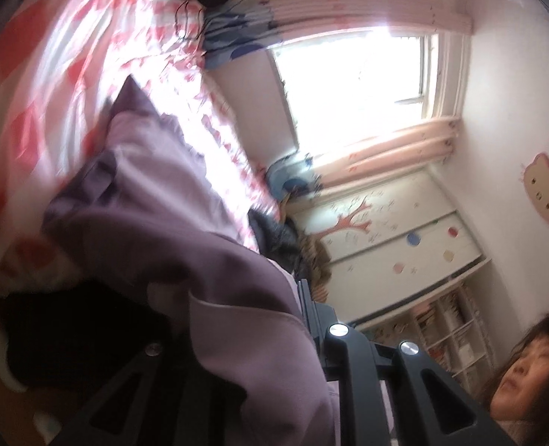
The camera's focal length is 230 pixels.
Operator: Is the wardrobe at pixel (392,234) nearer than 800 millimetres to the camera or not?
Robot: nope
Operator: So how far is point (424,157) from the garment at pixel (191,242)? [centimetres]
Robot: 247.3 centimetres
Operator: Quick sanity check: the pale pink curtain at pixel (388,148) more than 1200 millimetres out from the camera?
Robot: yep
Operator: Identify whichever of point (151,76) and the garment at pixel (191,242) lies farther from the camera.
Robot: point (151,76)
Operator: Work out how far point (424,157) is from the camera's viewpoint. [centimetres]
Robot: 190.3 centimetres
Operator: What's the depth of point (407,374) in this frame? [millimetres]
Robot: 57 millimetres
